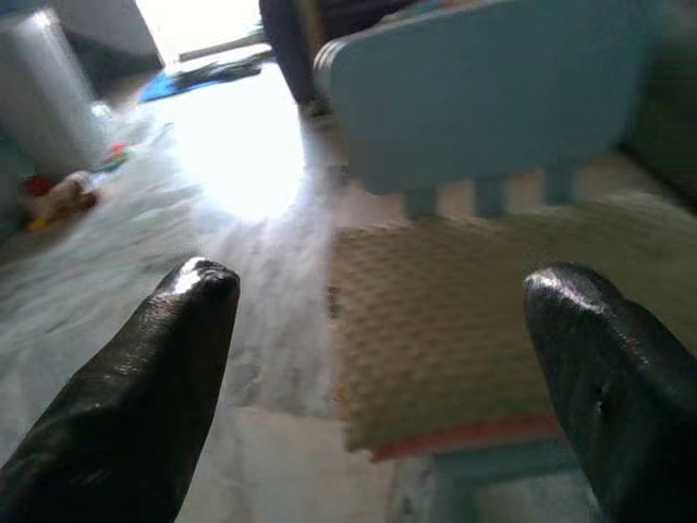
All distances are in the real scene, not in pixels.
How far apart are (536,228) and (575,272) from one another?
47.8 centimetres

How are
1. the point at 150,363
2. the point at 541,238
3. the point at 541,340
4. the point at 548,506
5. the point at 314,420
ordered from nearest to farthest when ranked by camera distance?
the point at 150,363 → the point at 541,340 → the point at 541,238 → the point at 548,506 → the point at 314,420

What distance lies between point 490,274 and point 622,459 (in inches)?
17.08

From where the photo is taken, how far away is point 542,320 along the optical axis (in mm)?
92

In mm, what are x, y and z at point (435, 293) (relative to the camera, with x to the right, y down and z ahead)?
(86, 32, 476)

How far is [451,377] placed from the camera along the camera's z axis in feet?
1.360

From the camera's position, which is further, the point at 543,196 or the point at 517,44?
the point at 543,196

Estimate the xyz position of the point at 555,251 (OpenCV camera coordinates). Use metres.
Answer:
(0.225, -0.015, 0.496)

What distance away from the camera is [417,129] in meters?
0.515

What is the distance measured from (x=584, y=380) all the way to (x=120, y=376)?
0.075m

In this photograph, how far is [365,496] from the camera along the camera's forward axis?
771 mm

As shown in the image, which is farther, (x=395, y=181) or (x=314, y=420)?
(x=314, y=420)

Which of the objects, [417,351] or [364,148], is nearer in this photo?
[417,351]

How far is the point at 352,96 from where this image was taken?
0.489m

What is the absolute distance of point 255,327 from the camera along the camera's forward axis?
1047mm

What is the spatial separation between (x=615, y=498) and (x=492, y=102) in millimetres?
505

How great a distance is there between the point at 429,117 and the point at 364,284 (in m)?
0.207

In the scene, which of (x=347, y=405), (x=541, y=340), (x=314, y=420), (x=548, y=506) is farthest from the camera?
(x=314, y=420)

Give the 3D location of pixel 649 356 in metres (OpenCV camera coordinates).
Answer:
(0.042, 0.013, 0.064)

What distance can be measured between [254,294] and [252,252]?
6.48 inches

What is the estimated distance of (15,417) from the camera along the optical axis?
971 mm

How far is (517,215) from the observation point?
21.95 inches

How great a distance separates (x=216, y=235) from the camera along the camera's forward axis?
1321 millimetres
